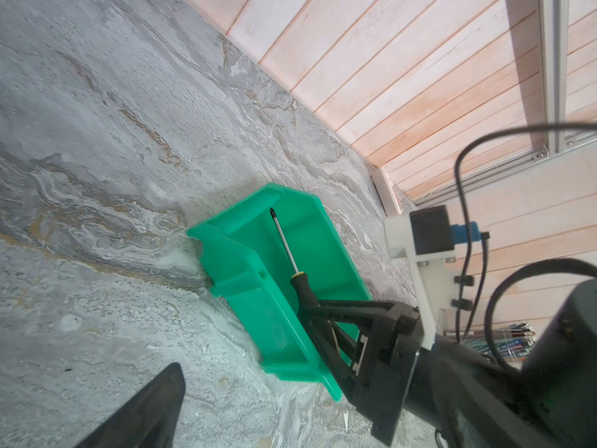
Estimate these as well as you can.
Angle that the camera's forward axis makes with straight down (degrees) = 50
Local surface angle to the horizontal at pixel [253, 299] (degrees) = 86
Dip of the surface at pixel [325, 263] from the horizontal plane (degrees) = 79
